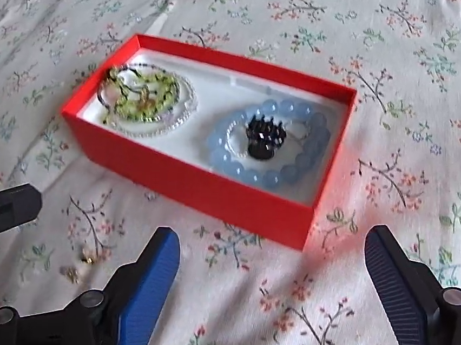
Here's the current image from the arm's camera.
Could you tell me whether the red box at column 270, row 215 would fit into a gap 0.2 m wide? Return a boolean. true
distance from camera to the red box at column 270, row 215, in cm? 17.4 cm
